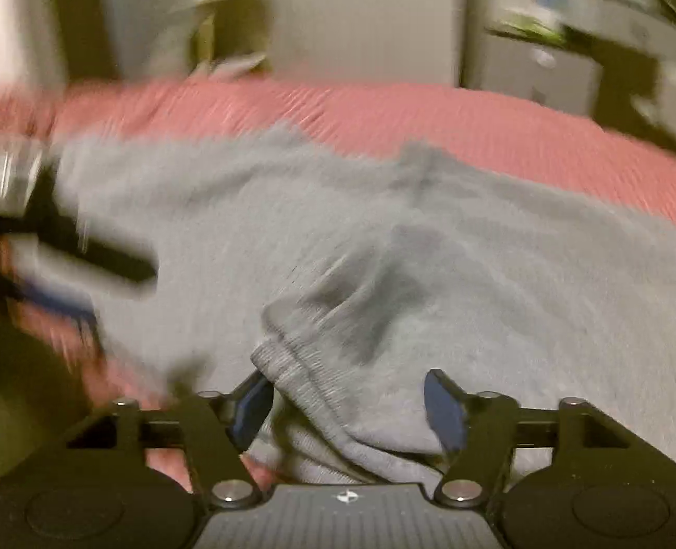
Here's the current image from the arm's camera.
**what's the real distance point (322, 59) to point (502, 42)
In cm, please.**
About 111.0 cm, straight-line.

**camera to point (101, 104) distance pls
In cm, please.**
Depth: 68.6 cm.

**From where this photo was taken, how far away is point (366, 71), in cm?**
It's roughly 196.1 cm from the lens.

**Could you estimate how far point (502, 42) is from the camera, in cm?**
Somewhere near 120.0 cm.

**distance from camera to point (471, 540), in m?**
Point (471, 540) sits about 0.044 m away.

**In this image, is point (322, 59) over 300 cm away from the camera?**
No.

